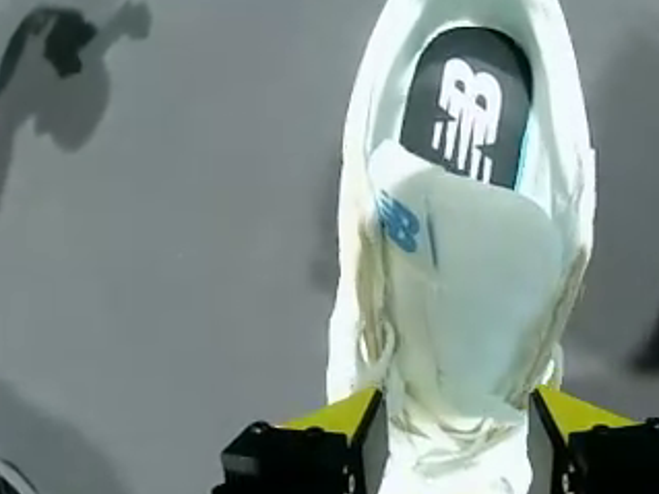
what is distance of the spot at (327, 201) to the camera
241 millimetres
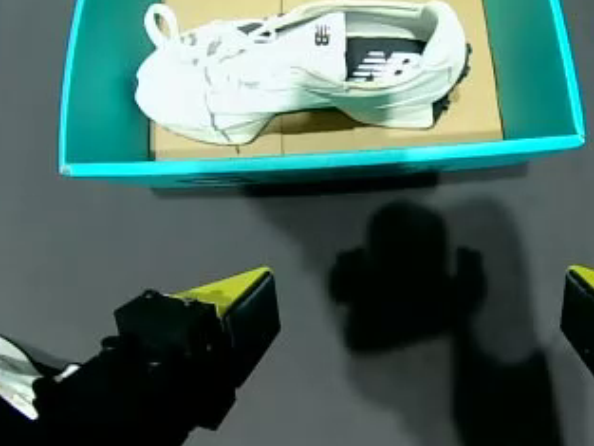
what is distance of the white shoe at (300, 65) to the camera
257 millimetres
